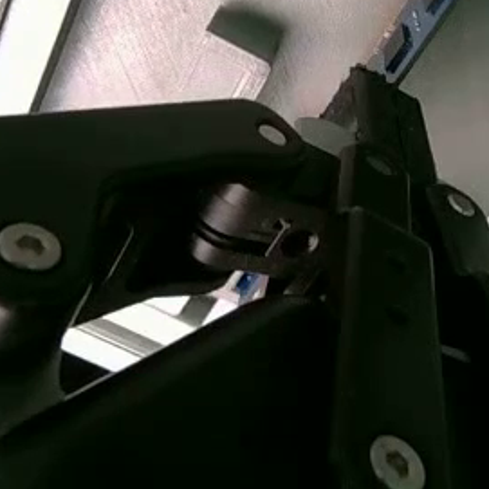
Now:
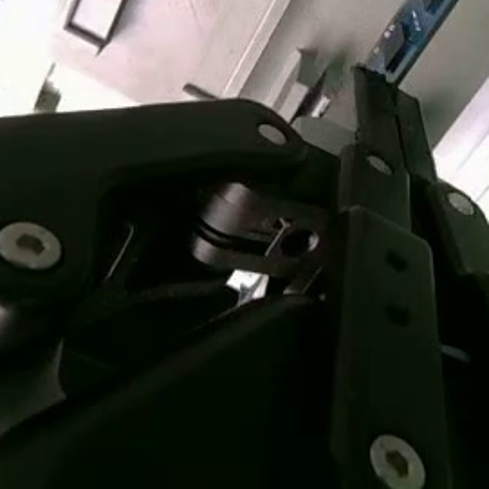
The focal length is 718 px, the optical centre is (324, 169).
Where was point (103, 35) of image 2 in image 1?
hidden
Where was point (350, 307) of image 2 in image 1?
on the gripper
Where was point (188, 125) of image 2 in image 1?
on the gripper
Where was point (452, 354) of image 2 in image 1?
on the gripper
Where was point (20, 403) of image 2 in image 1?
on the gripper
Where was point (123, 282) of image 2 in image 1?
on the gripper
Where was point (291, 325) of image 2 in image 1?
on the gripper
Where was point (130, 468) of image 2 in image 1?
on the gripper
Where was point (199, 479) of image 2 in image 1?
on the gripper
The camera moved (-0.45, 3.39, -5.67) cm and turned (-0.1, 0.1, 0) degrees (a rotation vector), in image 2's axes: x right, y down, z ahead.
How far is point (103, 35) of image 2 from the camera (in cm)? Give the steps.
Match in image 1: hidden, so can't triangulate
Estimated depth ≈ 23.9 cm
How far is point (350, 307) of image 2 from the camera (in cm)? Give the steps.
Match in image 1: it moves with the camera, so can't triangulate
Estimated depth ≈ 8.4 cm
